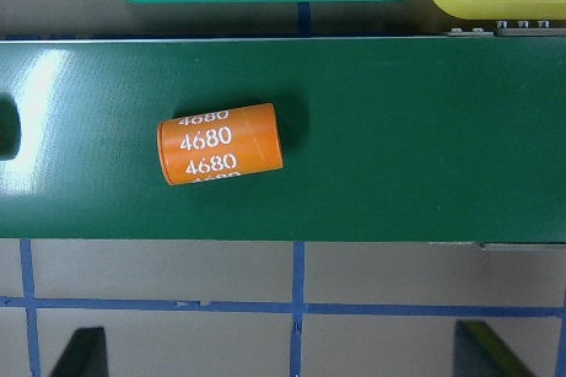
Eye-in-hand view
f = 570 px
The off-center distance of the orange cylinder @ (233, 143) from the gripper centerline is 0.5 inches left.
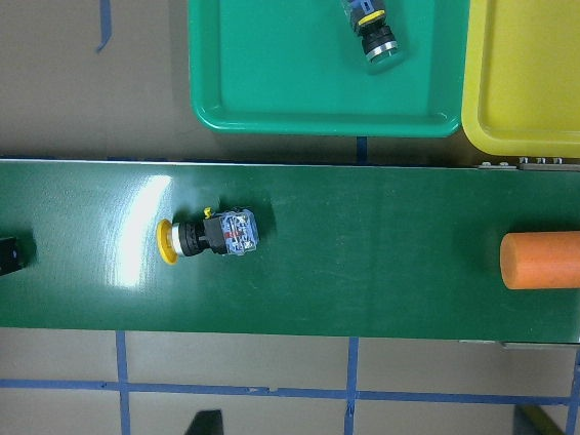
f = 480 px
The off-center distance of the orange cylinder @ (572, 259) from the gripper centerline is 7.1 inches right.
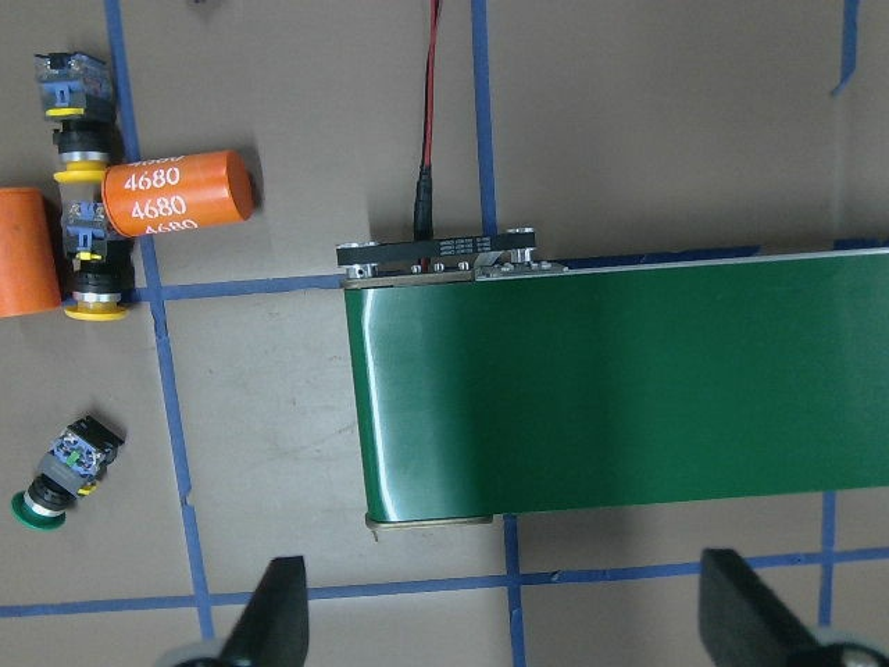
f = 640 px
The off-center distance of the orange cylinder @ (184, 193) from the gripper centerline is 7.1 inches left.
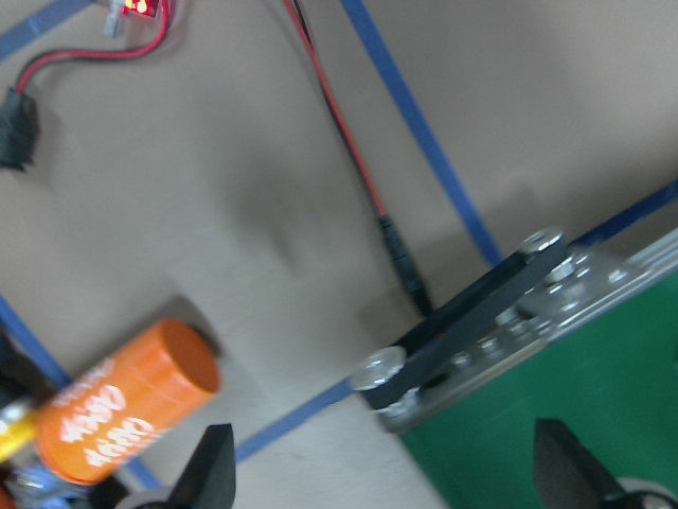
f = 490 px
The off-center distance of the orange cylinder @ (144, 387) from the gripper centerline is 4.2 inches left.
